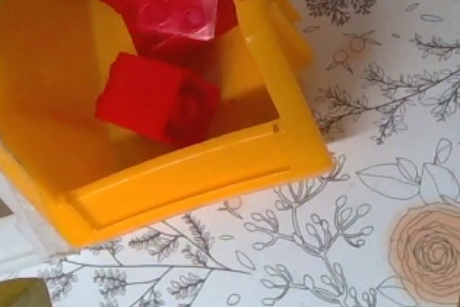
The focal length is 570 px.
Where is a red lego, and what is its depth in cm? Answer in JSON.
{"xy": [154, 98], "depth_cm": 24.3}
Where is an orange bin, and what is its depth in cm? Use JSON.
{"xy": [129, 186], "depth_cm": 22.9}
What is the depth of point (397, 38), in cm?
24.7
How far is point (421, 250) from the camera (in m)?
0.224
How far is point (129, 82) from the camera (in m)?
0.249
